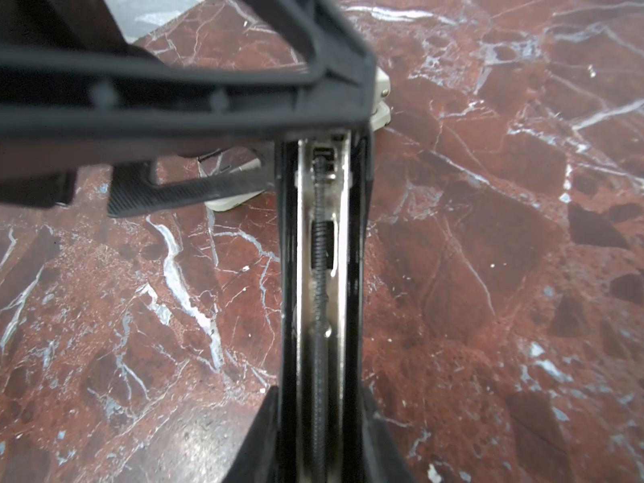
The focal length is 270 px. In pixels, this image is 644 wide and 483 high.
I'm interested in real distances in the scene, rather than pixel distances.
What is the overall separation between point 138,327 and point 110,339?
0.063 feet

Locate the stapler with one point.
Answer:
(321,334)

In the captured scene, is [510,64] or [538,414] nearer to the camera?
[538,414]

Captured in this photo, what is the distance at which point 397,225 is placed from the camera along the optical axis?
0.571ft

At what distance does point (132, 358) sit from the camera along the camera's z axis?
162mm

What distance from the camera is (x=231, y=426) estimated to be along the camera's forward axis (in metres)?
0.14

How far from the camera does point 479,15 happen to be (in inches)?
9.92

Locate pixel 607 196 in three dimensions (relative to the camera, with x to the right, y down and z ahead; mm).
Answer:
(165, -24, 162)

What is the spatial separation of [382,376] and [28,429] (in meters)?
0.20

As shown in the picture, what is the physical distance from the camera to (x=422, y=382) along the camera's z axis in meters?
0.14

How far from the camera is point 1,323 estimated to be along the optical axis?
0.609ft

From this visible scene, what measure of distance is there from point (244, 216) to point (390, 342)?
12.4 centimetres

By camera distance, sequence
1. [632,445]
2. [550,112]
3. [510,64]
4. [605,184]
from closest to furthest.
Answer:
[632,445] → [605,184] → [550,112] → [510,64]

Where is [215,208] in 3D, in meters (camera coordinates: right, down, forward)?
(-0.078, -0.022, 0.197)

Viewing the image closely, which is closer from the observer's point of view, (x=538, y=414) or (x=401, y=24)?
(x=538, y=414)

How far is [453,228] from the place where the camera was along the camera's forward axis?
16.8 centimetres

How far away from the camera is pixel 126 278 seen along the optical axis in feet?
0.61

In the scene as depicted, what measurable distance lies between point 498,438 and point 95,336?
231 mm
